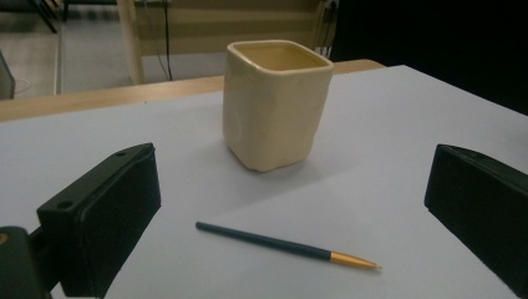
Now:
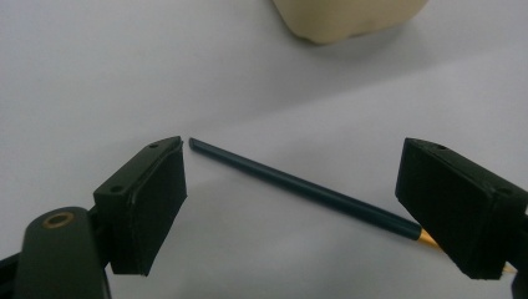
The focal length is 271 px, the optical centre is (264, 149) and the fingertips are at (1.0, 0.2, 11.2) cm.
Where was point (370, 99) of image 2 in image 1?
[294, 196]
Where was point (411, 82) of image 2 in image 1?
[314, 187]
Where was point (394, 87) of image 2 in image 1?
[305, 190]
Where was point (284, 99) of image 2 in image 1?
[247, 199]
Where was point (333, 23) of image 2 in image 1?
[267, 159]
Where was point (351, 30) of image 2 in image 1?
[277, 162]
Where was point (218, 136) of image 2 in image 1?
[213, 220]
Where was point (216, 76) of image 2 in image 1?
[206, 190]
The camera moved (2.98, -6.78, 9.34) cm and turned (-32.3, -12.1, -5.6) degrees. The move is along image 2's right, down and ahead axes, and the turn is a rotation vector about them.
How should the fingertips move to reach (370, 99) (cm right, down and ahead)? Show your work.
In image 1: (294, 196)
Lens distortion: small
Without the rotation = (294, 196) rotated by (32.3, 12.1, 5.6) degrees = (363, 41)
Shift in y = 41 - 99 = -58 px
Pixels from centre = 41 - 149 = -108 px
Depth = (focal length · move down - pixels from centre · move ahead) / shift = (271 · (-6.78) - (-108) · 9.34) / (-58) = (-1837.38 - (-1008.72)) / (-58) = -828.66 / (-58) = 14.3 cm
Right of the camera = (x - centre x) · depth / focal length = (370 - 264) · 14.3 / 271 = 5.6 cm
Down from the camera = (y - centre y) · depth / focal length = (99 - 149) · 14.3 / 271 = -2.6 cm
Offset = (right, down, depth) - fingertips = (5.6, -2.6, 14.3) - (1.0, 0.2, 11.2) = (4.6, -2.8, 3.1) cm
If I closed now, would that point be between the fingertips? no
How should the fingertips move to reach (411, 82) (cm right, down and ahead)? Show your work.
In image 1: (314, 187)
Lens distortion: small
Without the rotation = (314, 187) rotated by (32.3, 12.1, 5.6) degrees = (389, 32)
Shift in y = 32 - 82 = -50 px
Pixels from centre = 32 - 149 = -117 px
Depth = (focal length · move down - pixels from centre · move ahead) / shift = (271 · (-6.78) - (-117) · 9.34) / (-50) = (-1837.38 - (-1092.78)) / (-50) = -744.6 / (-50) = 14.9 cm
Right of the camera = (x - centre x) · depth / focal length = (411 - 264) · 14.9 / 271 = 8.1 cm
Down from the camera = (y - centre y) · depth / focal length = (82 - 149) · 14.9 / 271 = -3.7 cm
Offset = (right, down, depth) - fingertips = (8.1, -3.7, 14.9) - (1.0, 0.2, 11.2) = (7.1, -3.9, 3.7) cm
If I closed now, would that point be between the fingertips? no
